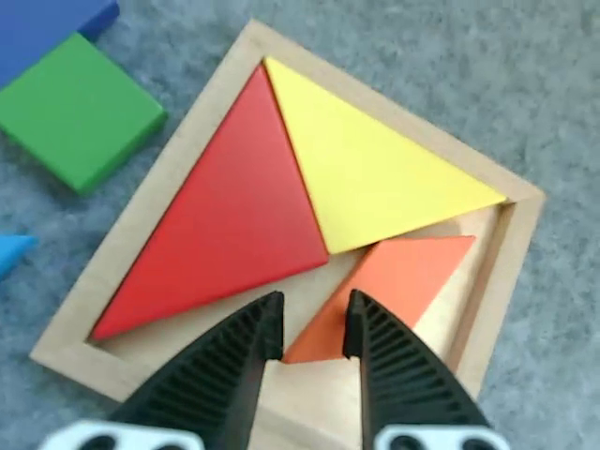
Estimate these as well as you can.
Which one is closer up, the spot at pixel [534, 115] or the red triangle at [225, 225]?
the red triangle at [225, 225]
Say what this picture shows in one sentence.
The picture shows a gripper over a wooden tray of colourful geometric puzzle pieces, with more pieces lying beside it.
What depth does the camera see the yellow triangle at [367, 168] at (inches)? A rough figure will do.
6 inches
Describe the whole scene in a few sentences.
A light wooden tray on a speckled grey surface holds a red triangle, a yellow triangle and an orange parallelogram. A green square block and parts of two blue pieces lie outside the tray on the left. The black fingers of a gripper reach in from the bottom, over the orange piece.
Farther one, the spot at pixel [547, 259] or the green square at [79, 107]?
the spot at pixel [547, 259]
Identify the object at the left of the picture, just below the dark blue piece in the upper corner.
It is a green square block.
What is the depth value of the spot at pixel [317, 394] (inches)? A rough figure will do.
5 inches
